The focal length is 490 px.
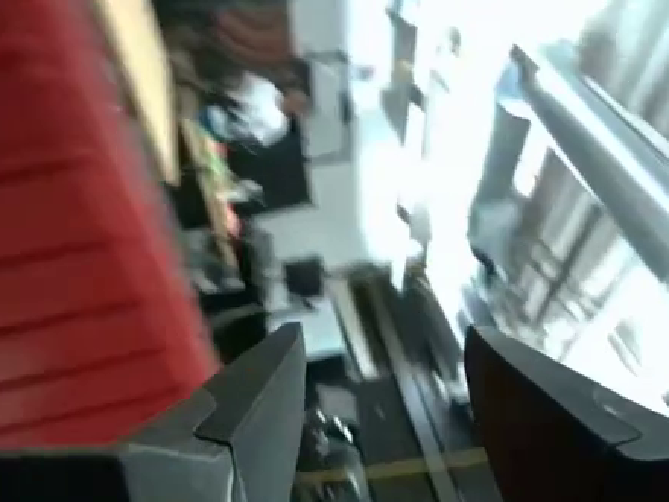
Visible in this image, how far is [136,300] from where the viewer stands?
201mm

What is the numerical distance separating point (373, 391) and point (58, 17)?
15.748ft

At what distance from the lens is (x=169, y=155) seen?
6.261 ft

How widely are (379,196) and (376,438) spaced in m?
2.265

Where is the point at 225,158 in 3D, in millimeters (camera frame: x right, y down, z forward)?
(-773, -652, 3529)

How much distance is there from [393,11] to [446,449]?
12.210 feet

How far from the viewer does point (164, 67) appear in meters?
2.391

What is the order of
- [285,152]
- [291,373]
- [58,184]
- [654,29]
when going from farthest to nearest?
1. [285,152]
2. [654,29]
3. [58,184]
4. [291,373]

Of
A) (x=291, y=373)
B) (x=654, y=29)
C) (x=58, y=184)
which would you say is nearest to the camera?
(x=291, y=373)

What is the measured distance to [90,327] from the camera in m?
0.202

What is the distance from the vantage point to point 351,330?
4986mm

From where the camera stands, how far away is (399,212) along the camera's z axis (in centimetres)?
492.3

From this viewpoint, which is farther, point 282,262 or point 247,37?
point 282,262

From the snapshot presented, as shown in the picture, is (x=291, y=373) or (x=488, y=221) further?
(x=488, y=221)

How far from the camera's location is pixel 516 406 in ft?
0.265

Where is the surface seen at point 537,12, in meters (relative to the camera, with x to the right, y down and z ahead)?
(1.305, -1.528, 3.164)

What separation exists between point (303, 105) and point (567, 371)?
394.8 cm

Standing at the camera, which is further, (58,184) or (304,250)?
(304,250)

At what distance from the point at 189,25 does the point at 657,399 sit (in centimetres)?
361.1

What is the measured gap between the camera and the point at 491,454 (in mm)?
91

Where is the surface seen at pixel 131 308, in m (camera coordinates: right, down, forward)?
(-0.084, 0.024, 0.203)

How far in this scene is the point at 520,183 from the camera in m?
3.896

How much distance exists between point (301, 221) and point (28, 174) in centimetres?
439.6
